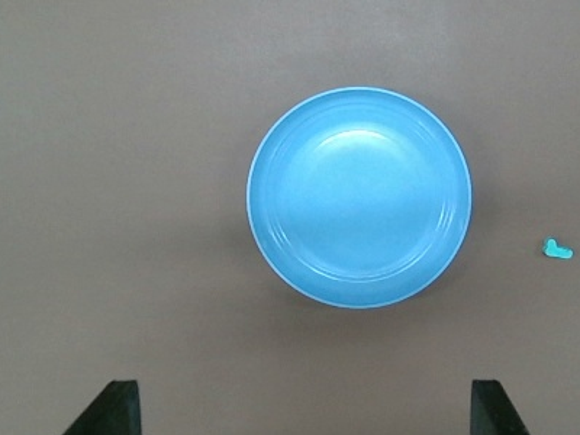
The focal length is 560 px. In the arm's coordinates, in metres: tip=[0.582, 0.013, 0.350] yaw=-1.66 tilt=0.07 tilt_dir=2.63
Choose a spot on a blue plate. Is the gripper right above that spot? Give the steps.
Blue plate: at (358, 180)
Going straight down, the gripper lands at: (342, 189)
Error right in the image ≈ 0.014 m
Error up in the image ≈ 0.008 m
Image right, in the arm's axes = (cos(yaw), sin(yaw)) = (cos(-1.66), sin(-1.66)) = (-0.089, -0.996)
Image up, in the arm's axes = (-sin(yaw), cos(yaw)) = (0.996, -0.089)
Move = error right × image right + error up × image up = 0.014 × (-0.089, -0.996) + 0.008 × (0.996, -0.089) = (0.007, -0.015) m
Goal = tip + move = (0.582, 0.013) + (0.007, -0.015) = (0.589, -0.002) m
Length of the move = √(0.007² + (-0.015)²) = 0.017 m
Lined up (within 0.02 m)? 0.017 < 0.02, so yes
